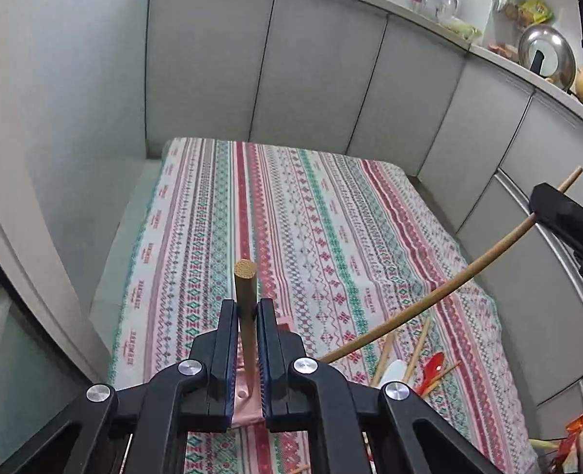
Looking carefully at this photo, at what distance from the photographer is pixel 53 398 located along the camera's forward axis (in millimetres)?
219

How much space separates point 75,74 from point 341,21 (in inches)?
32.64

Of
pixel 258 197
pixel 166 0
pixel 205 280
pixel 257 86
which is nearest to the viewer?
pixel 205 280

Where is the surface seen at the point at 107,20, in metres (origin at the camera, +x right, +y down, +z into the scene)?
(-0.389, -0.492, 0.438)

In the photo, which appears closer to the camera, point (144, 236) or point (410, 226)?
point (144, 236)

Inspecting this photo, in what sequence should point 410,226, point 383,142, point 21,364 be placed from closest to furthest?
point 21,364
point 410,226
point 383,142

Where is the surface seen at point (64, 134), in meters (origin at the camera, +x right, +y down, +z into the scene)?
(-0.401, -0.187, 0.398)

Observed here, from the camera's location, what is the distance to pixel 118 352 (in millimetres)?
265

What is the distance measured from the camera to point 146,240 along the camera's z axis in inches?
15.40

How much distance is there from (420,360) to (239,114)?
960 millimetres

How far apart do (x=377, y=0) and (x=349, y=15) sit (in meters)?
0.124

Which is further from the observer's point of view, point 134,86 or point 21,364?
point 134,86

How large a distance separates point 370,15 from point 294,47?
301mm

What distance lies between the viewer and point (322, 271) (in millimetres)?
441

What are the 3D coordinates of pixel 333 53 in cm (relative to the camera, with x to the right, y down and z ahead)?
(16.5, -63.1, 88.6)

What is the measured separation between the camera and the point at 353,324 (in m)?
0.382

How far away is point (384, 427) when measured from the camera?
0.062 m

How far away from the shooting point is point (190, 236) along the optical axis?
42.1 centimetres

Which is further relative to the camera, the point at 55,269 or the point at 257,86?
the point at 257,86

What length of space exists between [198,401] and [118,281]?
73.5cm

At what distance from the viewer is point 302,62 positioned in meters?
0.899

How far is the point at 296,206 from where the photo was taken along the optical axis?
0.538m

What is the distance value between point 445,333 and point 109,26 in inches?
35.67
